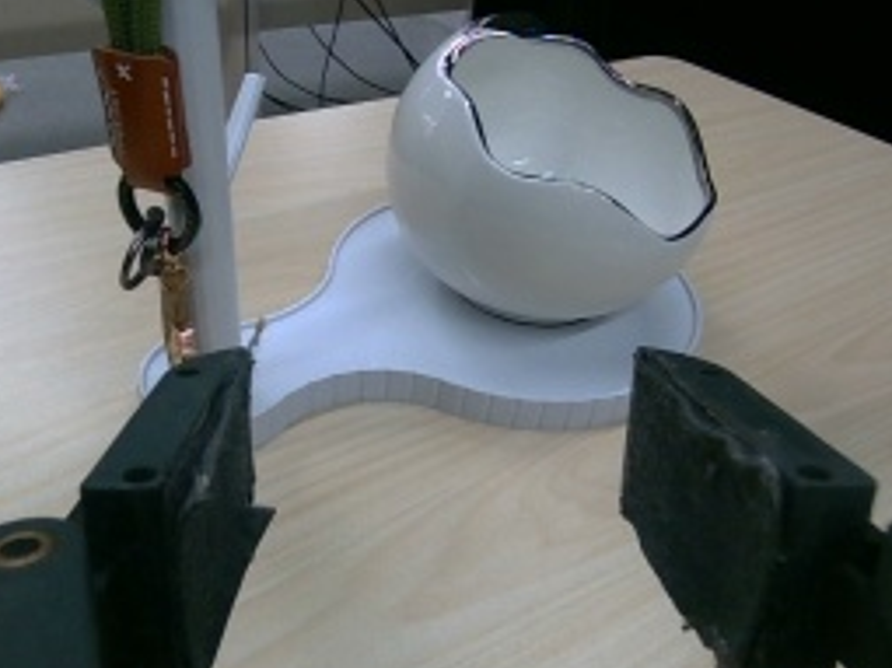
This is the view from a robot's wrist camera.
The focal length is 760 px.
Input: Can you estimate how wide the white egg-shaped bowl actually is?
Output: about 4.8 inches
